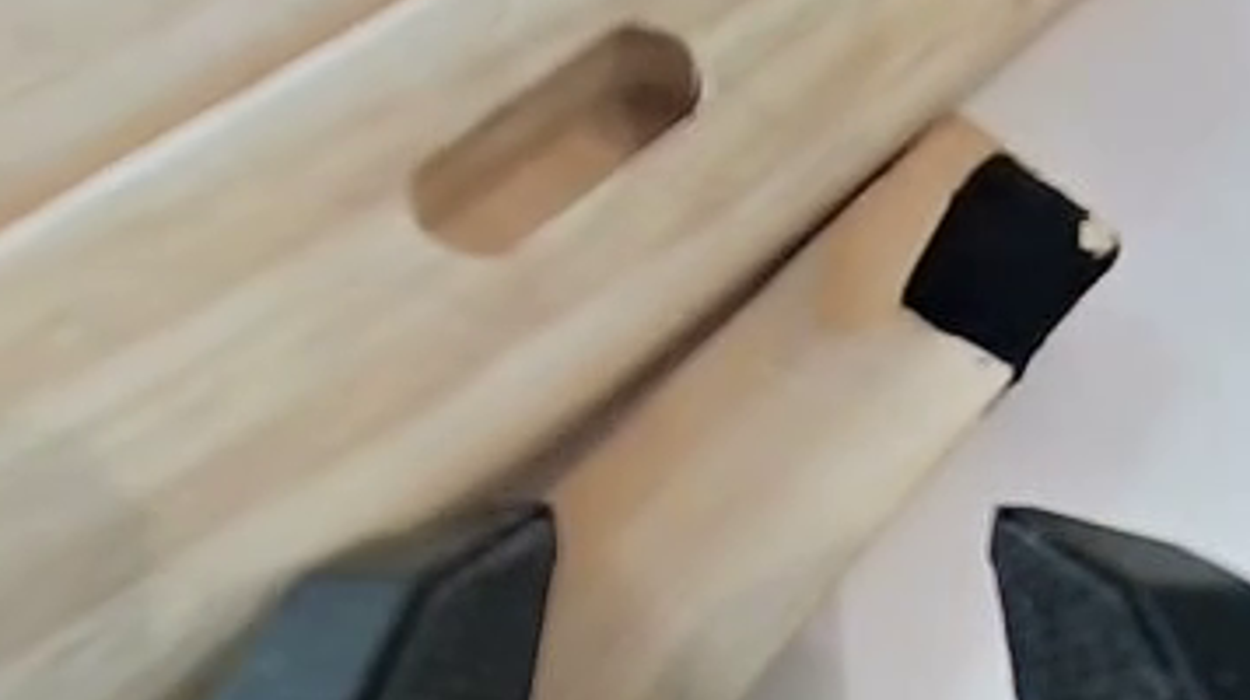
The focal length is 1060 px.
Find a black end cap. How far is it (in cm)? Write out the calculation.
Location: (1006, 260)
Endpoints: (943, 220), (1066, 312)
Apparent span = sqrt((1066 - 943)^2 + (312 - 220)^2) = 154 px
Physical span ≈ 1.6 cm
Distance from the camera = focal length * physical span / apparent span = 1060 * 1.6 / 154 = 11.0 cm
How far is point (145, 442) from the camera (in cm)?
7.7
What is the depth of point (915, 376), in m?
0.110
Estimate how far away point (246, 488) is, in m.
0.079
